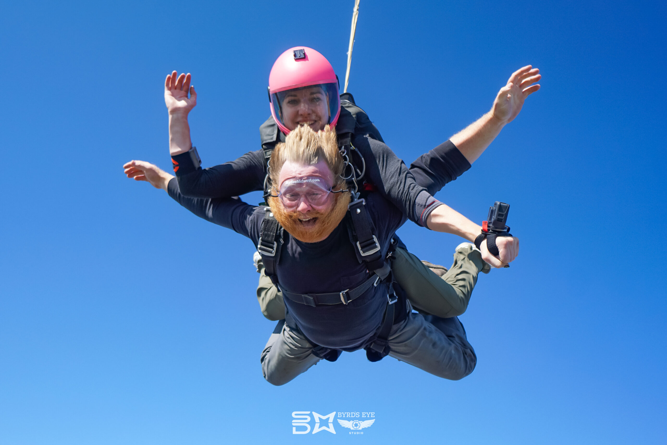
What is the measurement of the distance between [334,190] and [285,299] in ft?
3.75

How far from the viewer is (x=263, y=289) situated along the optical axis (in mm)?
5637

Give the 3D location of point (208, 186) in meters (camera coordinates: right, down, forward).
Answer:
(-0.99, -0.28, 4.07)

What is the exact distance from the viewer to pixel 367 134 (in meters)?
4.18

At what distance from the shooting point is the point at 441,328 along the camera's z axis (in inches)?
222

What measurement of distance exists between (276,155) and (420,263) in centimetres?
205

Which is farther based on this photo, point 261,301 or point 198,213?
point 261,301

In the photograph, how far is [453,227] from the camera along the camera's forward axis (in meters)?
3.13

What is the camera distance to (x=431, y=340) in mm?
5121

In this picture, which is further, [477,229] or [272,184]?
[272,184]

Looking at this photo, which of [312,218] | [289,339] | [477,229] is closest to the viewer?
[477,229]

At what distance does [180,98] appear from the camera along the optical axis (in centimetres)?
421

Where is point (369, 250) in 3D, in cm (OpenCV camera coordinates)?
(26, 20, 373)

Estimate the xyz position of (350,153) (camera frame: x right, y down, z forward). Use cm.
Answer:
(13, -52, 390)

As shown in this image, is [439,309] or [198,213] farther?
[439,309]

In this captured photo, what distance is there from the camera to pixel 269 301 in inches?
219

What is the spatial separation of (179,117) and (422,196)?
2056 mm

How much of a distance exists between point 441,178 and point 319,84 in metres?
1.22

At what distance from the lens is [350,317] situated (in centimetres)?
418

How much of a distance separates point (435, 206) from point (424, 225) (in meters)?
0.15

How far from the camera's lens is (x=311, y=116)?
4.05 metres

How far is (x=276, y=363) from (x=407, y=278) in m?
1.65

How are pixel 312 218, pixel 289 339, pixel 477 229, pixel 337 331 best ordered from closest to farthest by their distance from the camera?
pixel 477 229
pixel 312 218
pixel 337 331
pixel 289 339
